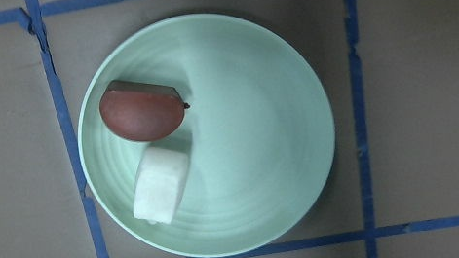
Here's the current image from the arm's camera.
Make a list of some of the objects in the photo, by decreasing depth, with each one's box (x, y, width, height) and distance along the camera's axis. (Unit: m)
- light green plate: [78, 14, 256, 243], 0.382 m
- white rectangular block: [134, 146, 55, 78], 0.347 m

